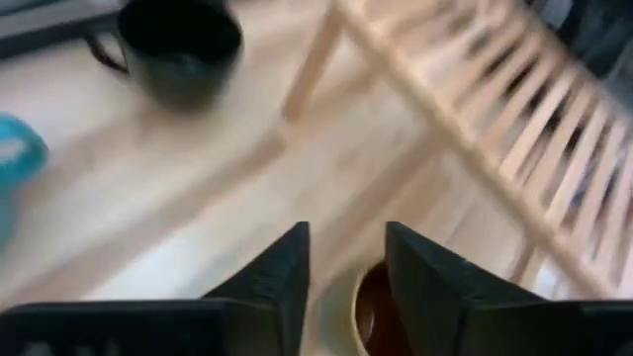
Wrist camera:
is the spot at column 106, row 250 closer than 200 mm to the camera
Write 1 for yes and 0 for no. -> 0
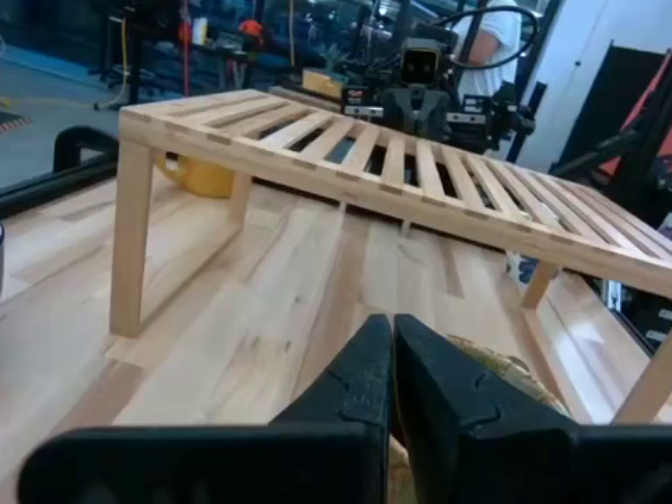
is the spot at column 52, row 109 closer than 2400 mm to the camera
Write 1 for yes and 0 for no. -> 0
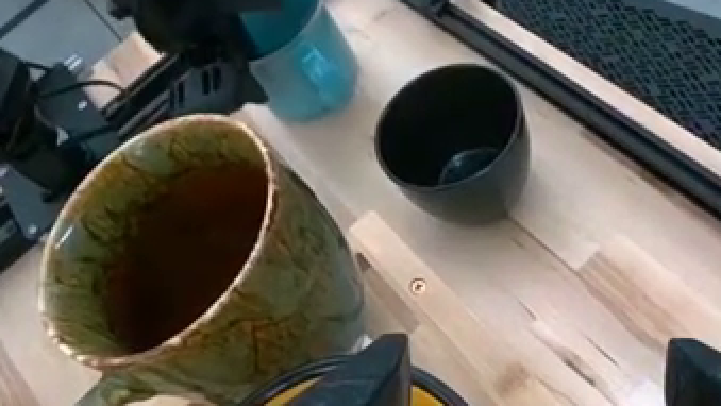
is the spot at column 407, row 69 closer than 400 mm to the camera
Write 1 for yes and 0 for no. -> 0
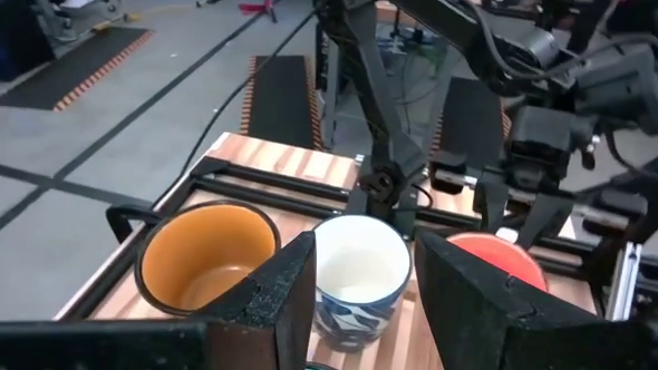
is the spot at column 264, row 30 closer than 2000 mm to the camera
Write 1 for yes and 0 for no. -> 0
